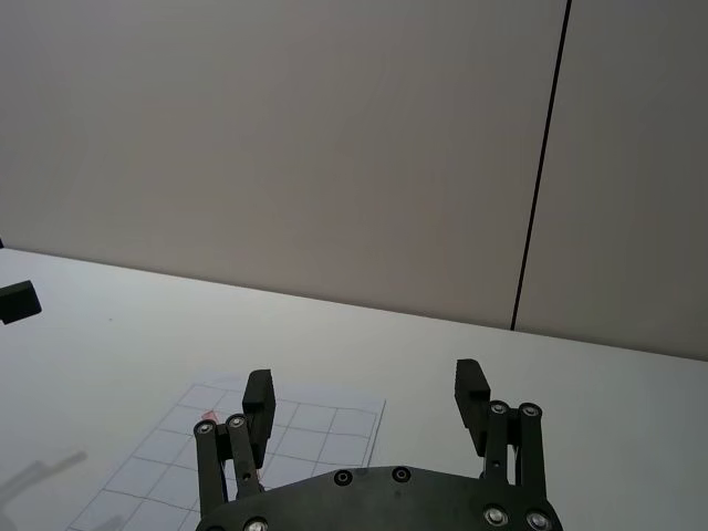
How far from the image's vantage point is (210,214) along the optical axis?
2.027 feet

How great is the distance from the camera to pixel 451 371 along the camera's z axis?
46.9 centimetres

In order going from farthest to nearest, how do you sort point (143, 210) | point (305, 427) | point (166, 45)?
point (143, 210) → point (166, 45) → point (305, 427)

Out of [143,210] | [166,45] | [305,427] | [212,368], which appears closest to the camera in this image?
[305,427]

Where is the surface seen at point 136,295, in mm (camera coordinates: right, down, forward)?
(-302, 43, 616)

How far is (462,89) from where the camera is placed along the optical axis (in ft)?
1.474

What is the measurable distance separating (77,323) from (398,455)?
1.415ft

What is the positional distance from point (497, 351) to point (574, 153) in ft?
0.750

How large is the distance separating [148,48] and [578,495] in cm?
66.0

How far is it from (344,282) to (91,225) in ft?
1.429

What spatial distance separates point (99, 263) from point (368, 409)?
1.793 feet

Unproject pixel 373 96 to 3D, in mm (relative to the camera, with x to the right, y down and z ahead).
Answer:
(27, -187, 481)

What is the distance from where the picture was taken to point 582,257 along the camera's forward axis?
0.478m

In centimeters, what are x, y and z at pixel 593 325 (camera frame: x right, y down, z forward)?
(28.5, 7.0, 50.5)

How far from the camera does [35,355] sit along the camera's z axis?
48.8 centimetres

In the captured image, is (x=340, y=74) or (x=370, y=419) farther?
(x=340, y=74)

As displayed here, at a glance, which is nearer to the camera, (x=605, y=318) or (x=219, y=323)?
(x=605, y=318)

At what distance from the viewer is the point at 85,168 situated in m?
0.658

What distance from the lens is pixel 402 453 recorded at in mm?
376

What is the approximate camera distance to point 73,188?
0.683 metres

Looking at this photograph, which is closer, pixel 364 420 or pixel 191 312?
pixel 364 420

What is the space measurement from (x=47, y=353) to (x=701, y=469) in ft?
2.149

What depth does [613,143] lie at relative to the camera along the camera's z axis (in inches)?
16.71
